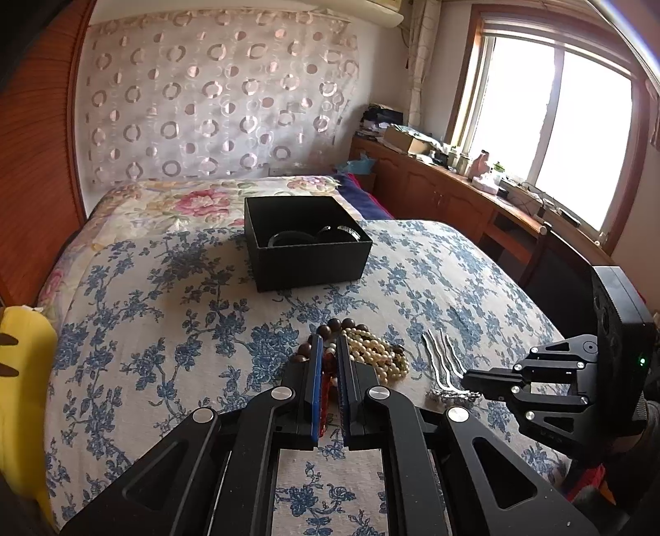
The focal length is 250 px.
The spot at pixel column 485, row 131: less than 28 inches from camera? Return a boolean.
false
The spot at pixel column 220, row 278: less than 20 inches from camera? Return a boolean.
true
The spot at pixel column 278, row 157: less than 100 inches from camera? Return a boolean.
true
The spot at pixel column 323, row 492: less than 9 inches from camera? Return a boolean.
true
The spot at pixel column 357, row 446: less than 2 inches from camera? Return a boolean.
false
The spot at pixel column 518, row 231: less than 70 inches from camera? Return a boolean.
true
